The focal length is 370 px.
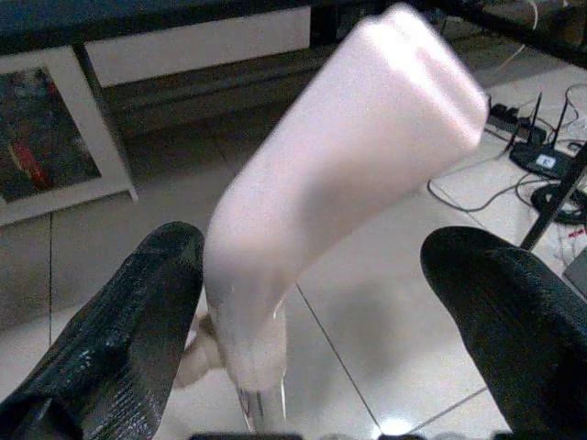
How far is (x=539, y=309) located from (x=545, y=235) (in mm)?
1032

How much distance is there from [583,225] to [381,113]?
1121 mm

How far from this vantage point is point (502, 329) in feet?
0.234

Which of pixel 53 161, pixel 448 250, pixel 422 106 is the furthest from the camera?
pixel 53 161

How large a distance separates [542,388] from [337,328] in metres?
0.738

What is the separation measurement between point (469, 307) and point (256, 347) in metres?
0.056

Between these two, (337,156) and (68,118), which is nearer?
(337,156)

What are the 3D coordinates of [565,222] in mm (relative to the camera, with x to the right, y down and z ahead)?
(689, 17, 936)

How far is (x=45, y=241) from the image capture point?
0.943 meters

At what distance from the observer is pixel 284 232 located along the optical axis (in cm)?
7.5

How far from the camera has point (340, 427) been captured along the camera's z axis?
0.642m

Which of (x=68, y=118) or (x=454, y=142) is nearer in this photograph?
(x=454, y=142)

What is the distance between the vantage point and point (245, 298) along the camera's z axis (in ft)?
0.264

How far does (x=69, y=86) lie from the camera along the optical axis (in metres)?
0.804

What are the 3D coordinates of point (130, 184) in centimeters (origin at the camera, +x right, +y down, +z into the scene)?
(-43.8, -8.4, 100.1)

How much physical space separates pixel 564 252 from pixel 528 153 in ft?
1.207

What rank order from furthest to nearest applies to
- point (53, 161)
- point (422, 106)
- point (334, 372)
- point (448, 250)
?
point (53, 161) → point (334, 372) → point (448, 250) → point (422, 106)

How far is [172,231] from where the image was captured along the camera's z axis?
0.301 feet

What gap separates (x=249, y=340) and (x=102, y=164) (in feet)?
3.191

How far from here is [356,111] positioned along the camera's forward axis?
63mm

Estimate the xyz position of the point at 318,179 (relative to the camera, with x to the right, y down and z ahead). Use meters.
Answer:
(0.005, -0.007, 0.068)

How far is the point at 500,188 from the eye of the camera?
3.387 ft

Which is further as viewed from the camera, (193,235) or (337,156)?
(193,235)
